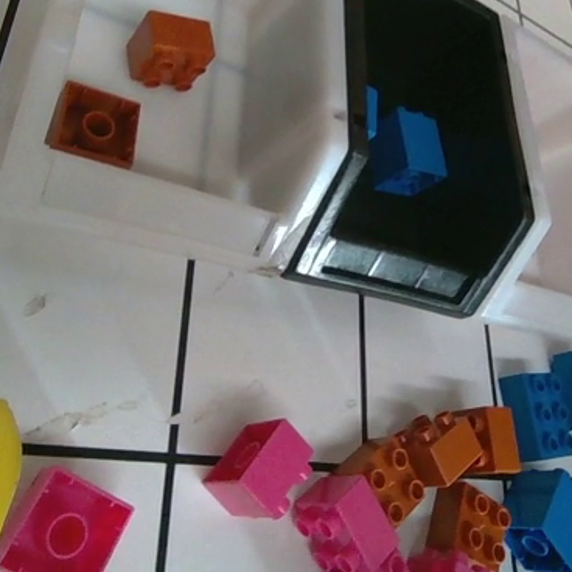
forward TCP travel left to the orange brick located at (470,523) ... 5.0 inches
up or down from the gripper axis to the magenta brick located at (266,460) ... Down
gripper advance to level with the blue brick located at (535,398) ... 7.9 inches
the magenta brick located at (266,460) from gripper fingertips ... 6.1 inches
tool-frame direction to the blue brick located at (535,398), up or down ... Down
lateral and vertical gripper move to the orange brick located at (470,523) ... Right 3.0 inches / down 7.7 inches
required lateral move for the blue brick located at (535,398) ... Right
